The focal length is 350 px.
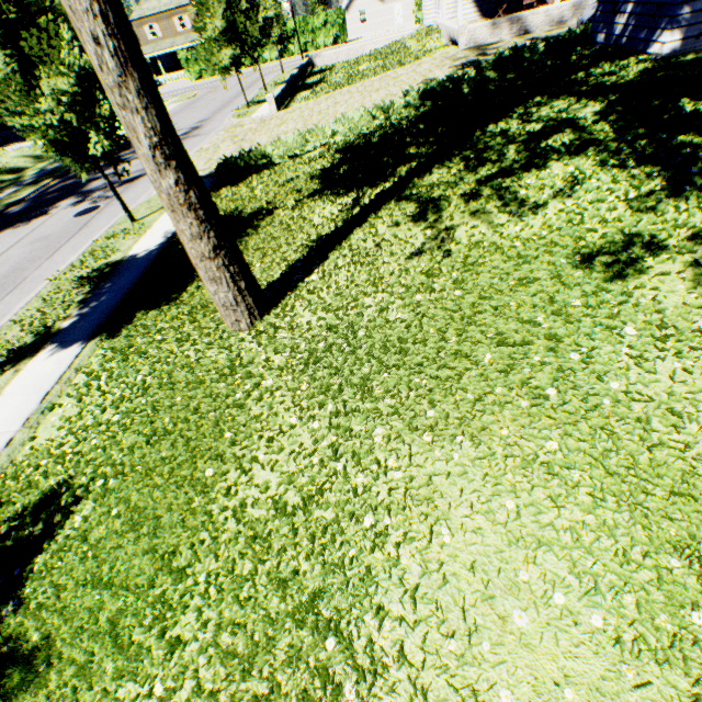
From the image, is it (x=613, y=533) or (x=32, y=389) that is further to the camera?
(x=32, y=389)

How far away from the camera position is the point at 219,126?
21.8 metres

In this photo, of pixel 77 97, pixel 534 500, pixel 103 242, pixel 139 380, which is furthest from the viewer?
pixel 103 242

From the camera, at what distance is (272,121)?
19.6 meters

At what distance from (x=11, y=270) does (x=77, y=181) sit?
10524 mm

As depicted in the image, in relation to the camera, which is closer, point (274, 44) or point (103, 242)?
point (103, 242)

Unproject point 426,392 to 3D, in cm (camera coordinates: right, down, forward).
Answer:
(84, 46, 390)

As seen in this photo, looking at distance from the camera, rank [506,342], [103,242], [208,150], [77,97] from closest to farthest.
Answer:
[506,342], [77,97], [103,242], [208,150]

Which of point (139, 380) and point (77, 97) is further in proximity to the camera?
point (77, 97)

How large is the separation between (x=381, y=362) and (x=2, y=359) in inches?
326

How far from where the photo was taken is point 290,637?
270cm

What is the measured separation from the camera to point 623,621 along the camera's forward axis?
7.43ft

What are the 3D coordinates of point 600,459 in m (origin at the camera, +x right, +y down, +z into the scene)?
(2.09, 0.90, 2.94)

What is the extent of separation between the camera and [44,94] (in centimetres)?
948

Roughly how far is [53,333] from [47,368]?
4.23 ft

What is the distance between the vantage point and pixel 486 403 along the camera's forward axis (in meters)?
3.63

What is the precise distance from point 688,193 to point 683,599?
5.12 meters

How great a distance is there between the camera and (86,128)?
9383 millimetres

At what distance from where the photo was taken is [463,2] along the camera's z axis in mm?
22078

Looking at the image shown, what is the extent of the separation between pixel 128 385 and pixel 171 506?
288 cm

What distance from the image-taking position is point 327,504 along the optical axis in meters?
3.36

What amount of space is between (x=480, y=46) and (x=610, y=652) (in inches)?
953

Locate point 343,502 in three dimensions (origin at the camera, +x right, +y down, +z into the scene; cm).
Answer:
(-7, 144, 334)
